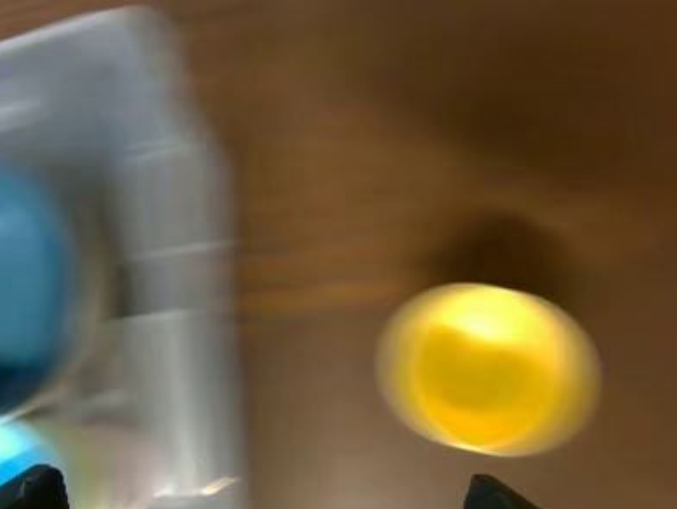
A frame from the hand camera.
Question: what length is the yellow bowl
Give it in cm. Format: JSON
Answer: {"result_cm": 12.2}

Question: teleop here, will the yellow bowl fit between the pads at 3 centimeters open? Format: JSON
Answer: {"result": false}

